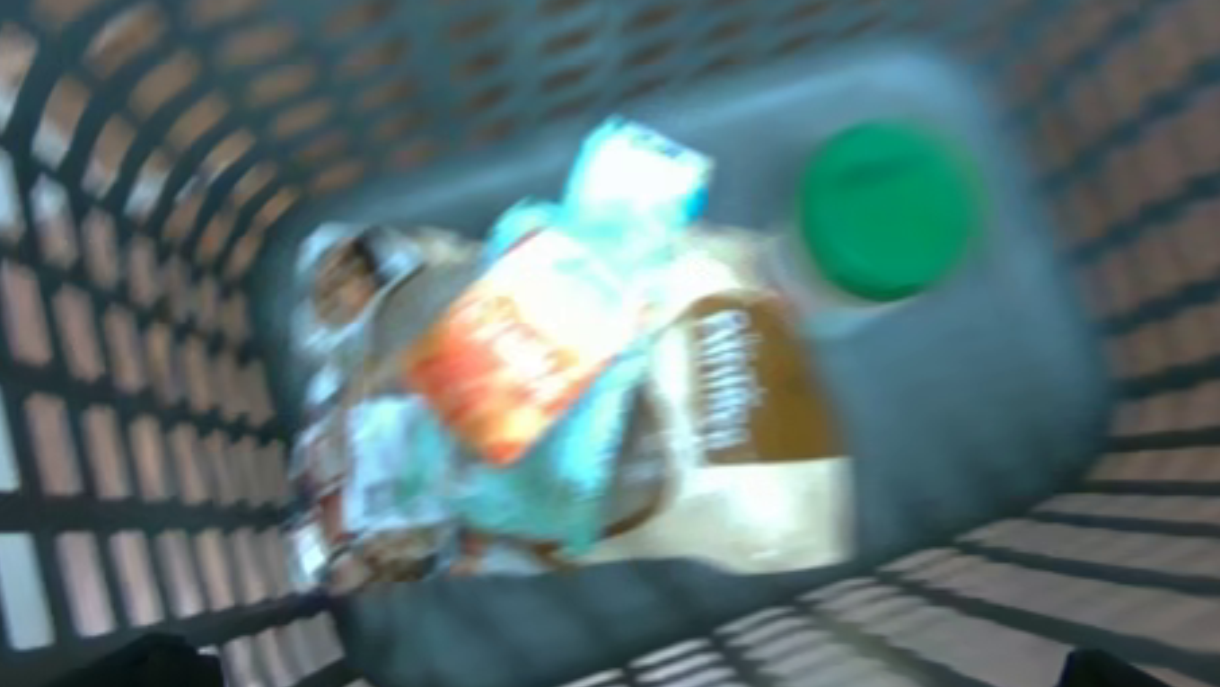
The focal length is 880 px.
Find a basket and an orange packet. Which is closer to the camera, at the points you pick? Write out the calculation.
Basket: pixel (98, 84), depth ≈ 26.1 cm
Orange packet: pixel (529, 335), depth ≈ 32.5 cm
Comparison: 26.1 < 32.5
Answer: basket
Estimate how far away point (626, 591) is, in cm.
37.1
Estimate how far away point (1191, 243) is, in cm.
34.0
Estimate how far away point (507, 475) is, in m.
0.321
